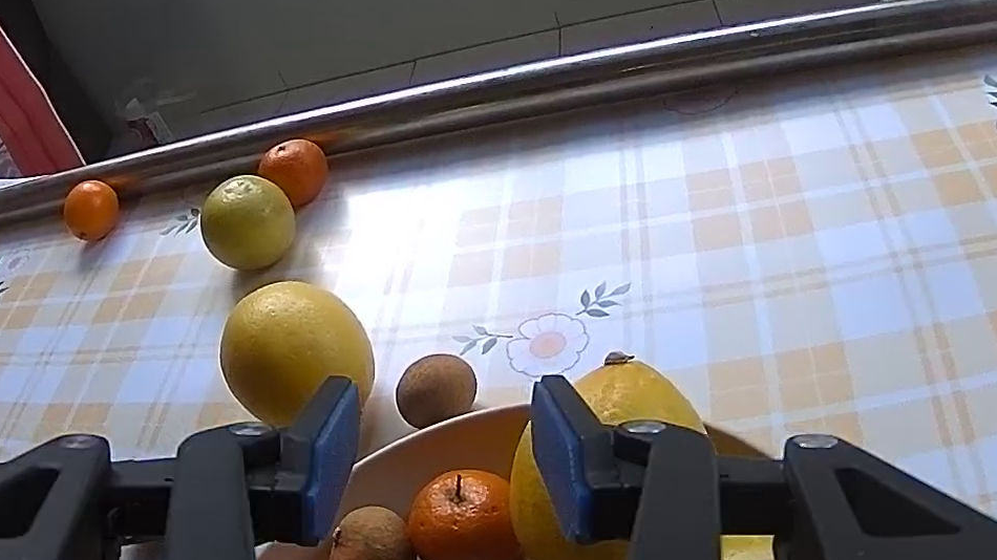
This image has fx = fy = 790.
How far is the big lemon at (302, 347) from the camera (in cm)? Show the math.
Physical span ≈ 5.5 cm
Edge pixels: (222, 367), (366, 333)
Span in pixels = sqrt((366 - 222)^2 + (367 - 333)^2) = 148 px
Distance = focal length * physical span / span in pixels = 790 * 5.5 / 148 = 29.4 cm
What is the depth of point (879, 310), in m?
0.245
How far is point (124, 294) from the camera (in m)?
0.416
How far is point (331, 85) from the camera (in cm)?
160.6
